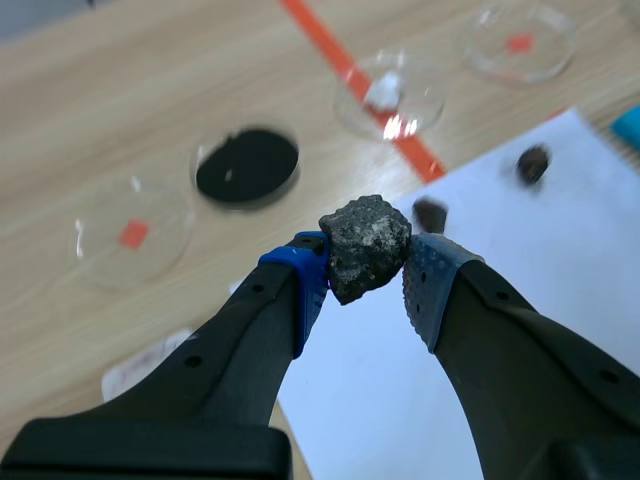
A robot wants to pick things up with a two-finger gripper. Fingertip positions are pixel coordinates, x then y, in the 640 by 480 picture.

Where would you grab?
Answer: [[501, 171], [557, 168]]

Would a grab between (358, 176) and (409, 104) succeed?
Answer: No

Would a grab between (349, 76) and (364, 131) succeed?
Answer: No

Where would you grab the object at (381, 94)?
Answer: [[368, 84], [411, 111]]

